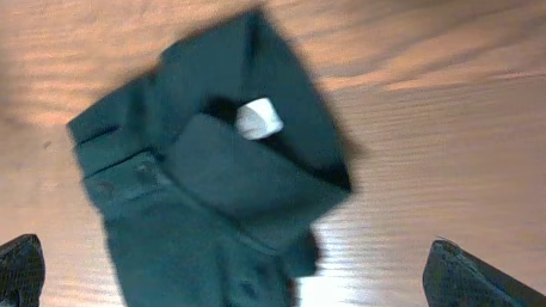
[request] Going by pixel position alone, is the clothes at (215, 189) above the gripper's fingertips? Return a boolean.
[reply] True
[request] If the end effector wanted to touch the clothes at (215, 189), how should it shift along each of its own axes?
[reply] 0.014 m left; 0.082 m down; 0.159 m forward
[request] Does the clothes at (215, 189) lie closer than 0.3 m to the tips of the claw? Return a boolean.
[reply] True
